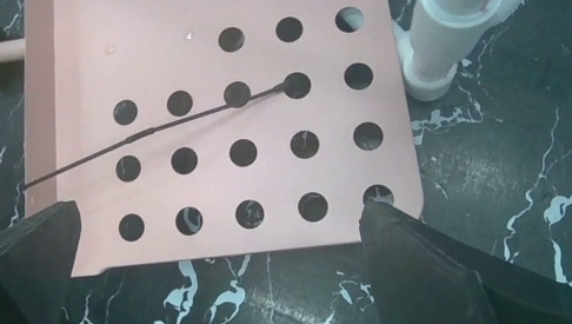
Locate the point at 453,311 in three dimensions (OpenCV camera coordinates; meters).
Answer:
(0.029, 0.026, 0.094)

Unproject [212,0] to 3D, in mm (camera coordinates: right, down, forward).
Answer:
(-56, -123, 381)

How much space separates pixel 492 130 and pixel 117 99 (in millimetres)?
276

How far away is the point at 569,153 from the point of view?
1.226 feet

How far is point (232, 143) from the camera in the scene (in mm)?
361

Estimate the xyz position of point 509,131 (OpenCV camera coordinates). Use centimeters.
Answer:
(15.7, -2.2, 38.2)

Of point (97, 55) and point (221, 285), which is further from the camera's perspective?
point (221, 285)

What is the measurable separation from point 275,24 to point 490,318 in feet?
1.046

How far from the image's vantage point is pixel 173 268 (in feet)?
1.374

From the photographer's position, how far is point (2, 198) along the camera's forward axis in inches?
18.00

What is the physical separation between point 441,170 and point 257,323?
0.181 metres

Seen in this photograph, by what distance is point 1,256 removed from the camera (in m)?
0.093

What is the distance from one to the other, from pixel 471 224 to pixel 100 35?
12.24 inches

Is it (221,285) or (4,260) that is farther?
(221,285)

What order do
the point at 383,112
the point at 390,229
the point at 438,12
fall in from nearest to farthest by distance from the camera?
the point at 390,229 → the point at 438,12 → the point at 383,112

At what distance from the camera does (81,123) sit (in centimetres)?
37.3

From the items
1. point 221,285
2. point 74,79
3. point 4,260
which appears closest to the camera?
point 4,260

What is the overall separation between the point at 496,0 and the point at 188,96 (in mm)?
219

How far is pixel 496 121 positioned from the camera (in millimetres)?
384

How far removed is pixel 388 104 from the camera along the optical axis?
0.357 m

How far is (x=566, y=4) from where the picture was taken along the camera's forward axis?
383 mm

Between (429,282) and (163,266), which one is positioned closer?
(429,282)

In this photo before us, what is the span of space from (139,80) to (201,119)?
0.059m
